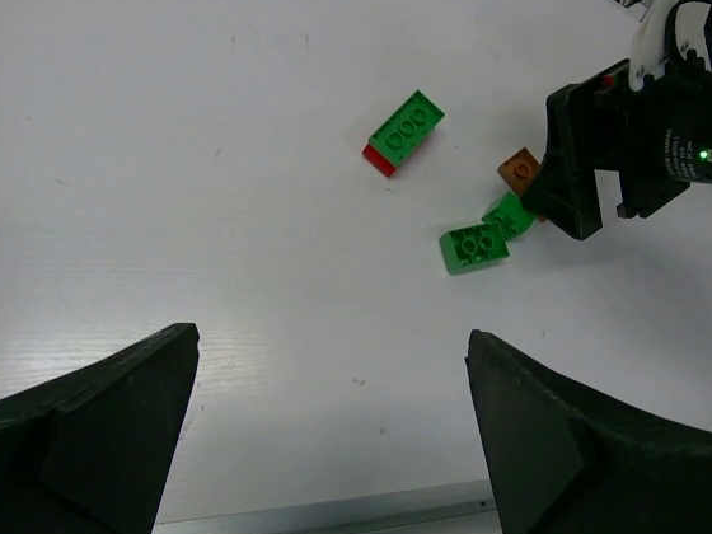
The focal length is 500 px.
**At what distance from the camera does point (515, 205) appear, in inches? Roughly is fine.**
around 16 in

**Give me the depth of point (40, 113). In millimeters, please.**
around 372 mm

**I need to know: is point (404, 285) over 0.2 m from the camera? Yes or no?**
yes

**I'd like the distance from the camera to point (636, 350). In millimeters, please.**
around 437 mm

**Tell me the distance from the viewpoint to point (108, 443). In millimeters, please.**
around 96 mm

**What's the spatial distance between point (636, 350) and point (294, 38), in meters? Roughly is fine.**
around 0.40 m

